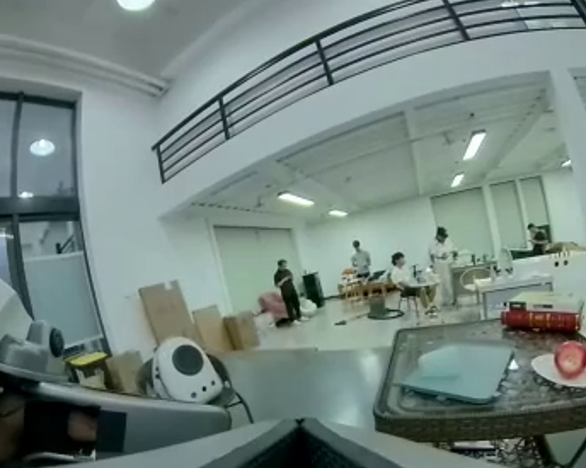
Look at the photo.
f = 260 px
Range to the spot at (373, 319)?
Roughly 174.5 in from the viewpoint.
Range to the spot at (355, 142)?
Roughly 139.5 in from the viewpoint.
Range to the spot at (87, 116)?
Roughly 132.1 in from the viewpoint.
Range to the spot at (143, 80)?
Roughly 155.8 in from the viewpoint.
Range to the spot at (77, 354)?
Roughly 102.7 in from the viewpoint.
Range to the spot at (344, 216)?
Roughly 257.4 in from the viewpoint.
